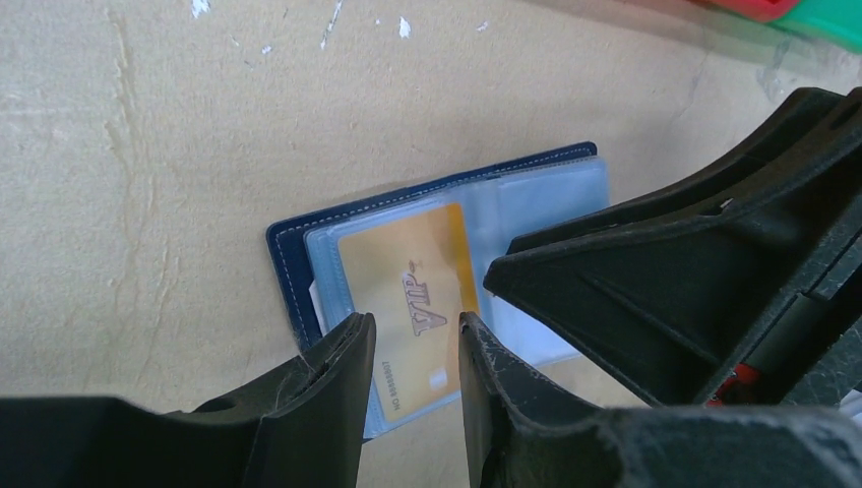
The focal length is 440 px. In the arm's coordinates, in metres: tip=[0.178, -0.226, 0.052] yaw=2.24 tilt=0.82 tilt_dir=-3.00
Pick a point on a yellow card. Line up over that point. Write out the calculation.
Yellow card: at (405, 258)
Where the gripper would land: (380, 300)
Offset right in the image ~ 0.010 m
Offset up in the image ~ 0.016 m
Image right, in the arm's axes = (cos(yaw), sin(yaw)) = (cos(2.24), sin(2.24)) = (-0.620, 0.784)
Image up, in the arm's axes = (-sin(yaw), cos(yaw)) = (-0.784, -0.620)
Move = offset right * image right + offset up * image up = 0.010 * (-0.620, 0.784) + 0.016 * (-0.784, -0.620) = (-0.019, -0.002) m
Goal = tip + move = (0.178, -0.226) + (-0.019, -0.002) = (0.159, -0.228) m
Length of the move = sqrt((-0.019)**2 + (-0.002)**2) = 0.019 m
Lined up before moving (within 0.02 m)? 0.019 < 0.02, so yes
